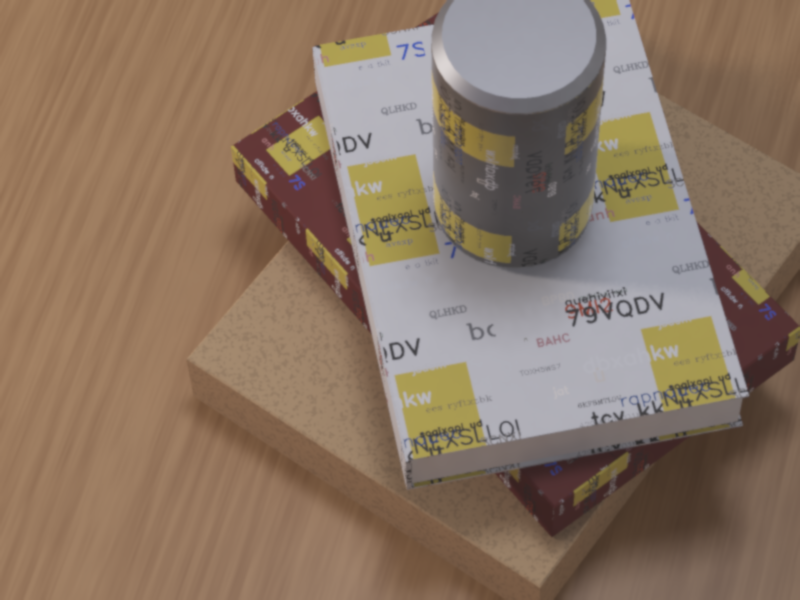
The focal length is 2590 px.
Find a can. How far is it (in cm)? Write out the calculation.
Location: (516, 125)
Endpoints: (433, 134), (598, 134)
Size in the image = 598 - 433 = 165 px
Real size ≈ 6.4 cm
Depth = focal length * real size / size in the image = 2590 * 6.4 / 165 = 100.5 cm
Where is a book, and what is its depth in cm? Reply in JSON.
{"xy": [539, 330], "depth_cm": 105.0}
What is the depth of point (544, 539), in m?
1.066
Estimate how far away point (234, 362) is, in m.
1.110
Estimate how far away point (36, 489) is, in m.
1.122
